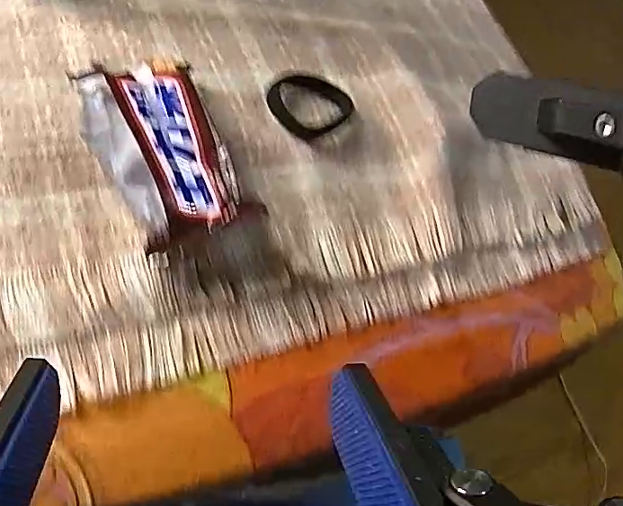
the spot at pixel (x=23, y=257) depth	16 cm
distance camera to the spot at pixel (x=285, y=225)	21 cm
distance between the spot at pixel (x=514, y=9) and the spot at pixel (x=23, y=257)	131 cm
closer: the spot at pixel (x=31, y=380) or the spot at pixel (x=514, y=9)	The spot at pixel (x=31, y=380)
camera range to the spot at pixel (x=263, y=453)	18 cm
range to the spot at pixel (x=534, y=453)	64 cm
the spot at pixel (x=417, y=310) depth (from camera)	23 cm
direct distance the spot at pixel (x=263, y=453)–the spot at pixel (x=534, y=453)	58 cm
